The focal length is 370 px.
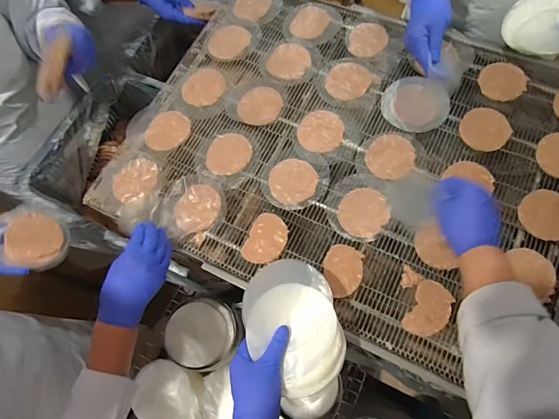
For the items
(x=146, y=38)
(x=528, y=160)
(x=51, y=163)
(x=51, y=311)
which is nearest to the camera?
(x=528, y=160)

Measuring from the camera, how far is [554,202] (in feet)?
1.918

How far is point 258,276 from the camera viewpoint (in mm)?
503

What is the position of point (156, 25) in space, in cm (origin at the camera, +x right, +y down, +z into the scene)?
(-32.0, -48.2, 100.1)

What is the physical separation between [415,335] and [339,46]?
56.9 cm

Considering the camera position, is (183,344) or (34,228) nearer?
(34,228)

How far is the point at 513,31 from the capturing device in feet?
2.084

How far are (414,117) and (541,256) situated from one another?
0.311 m

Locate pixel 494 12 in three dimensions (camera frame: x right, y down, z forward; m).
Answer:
(0.426, -0.389, 0.718)

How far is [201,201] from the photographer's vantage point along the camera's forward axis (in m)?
0.656

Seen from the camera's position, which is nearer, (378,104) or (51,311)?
(378,104)

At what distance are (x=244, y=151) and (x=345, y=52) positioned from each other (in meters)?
0.294

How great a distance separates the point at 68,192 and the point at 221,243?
0.509 metres

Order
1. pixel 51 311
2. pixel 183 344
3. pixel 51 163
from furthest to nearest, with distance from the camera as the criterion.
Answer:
pixel 51 311
pixel 51 163
pixel 183 344

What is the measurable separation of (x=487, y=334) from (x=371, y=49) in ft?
1.874

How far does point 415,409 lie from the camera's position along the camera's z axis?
39.15 inches

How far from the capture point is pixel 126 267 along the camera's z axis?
1.807 feet

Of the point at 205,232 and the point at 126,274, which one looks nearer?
the point at 126,274

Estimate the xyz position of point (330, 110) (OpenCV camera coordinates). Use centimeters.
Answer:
(9.7, -18.7, 70.0)

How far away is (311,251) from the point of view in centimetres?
60.7

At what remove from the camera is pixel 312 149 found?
675 millimetres

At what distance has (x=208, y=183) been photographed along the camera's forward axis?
2.182ft

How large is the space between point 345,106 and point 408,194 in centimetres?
22.6
